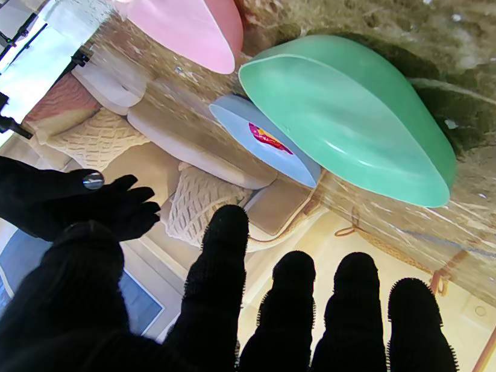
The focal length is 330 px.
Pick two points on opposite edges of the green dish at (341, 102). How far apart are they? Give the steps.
Actual span ≈ 12.3 cm
Opposite edges: (281, 45), (446, 202)
Span in the image = √((446 - 281)² + (202 - 45)²) = 228 px
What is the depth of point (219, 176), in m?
0.749
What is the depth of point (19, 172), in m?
0.292
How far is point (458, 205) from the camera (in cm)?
23.2
